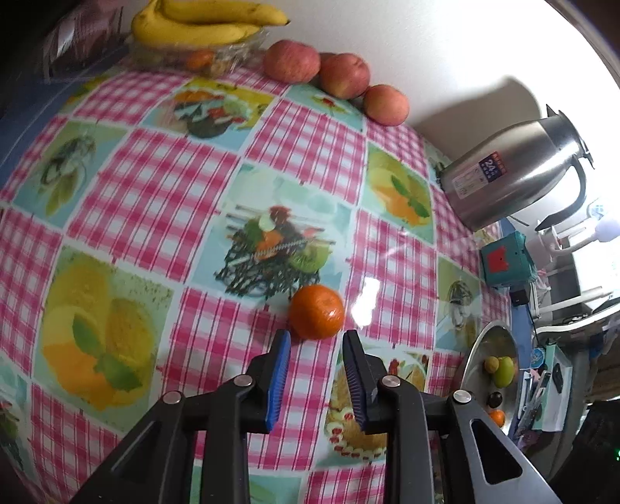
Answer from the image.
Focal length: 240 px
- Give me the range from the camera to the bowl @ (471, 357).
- 8.2 inches
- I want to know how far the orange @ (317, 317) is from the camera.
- 6.1 inches
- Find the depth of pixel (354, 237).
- 8.6 inches
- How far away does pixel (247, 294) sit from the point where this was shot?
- 6.5 inches
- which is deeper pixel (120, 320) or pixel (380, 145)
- pixel (380, 145)
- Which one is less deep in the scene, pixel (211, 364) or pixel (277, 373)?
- pixel (277, 373)
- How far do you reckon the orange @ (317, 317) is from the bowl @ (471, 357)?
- 7.4 inches
